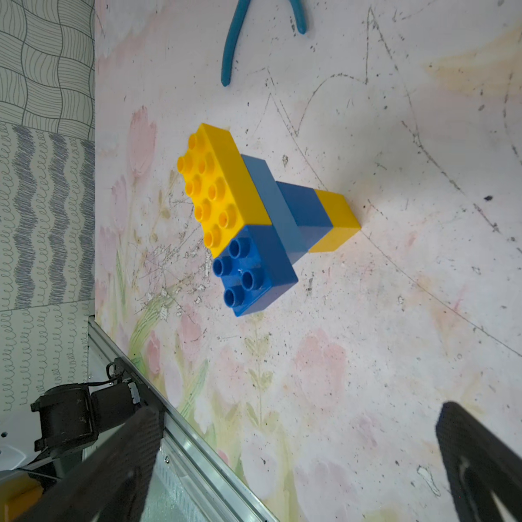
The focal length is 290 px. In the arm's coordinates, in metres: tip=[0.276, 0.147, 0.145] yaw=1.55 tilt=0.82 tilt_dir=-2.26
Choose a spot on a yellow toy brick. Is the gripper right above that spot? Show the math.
Yellow toy brick: pixel (221, 191)
Spot straight below the gripper: (424, 338)
Offset right in the picture ≈ -0.062 m
Offset up in the picture ≈ 0.081 m
Picture right, in the arm's axes = (cos(yaw), sin(yaw)) = (cos(1.55), sin(1.55)) = (0.021, 1.000)
Picture up, in the arm's axes = (-sin(yaw), cos(yaw)) = (-1.000, 0.021)
Move = offset right × picture right + offset up × picture up = -0.062 × (0.021, 1.000) + 0.081 × (-1.000, 0.021) = (-0.082, -0.060) m
Target = tip + move = (0.276, 0.147) + (-0.082, -0.060) = (0.194, 0.087) m
Length of the move = √((-0.082)² + (-0.060)²) = 0.102 m
Lined up (within 0.02 m)? 0.102 ≥ 0.02, so no
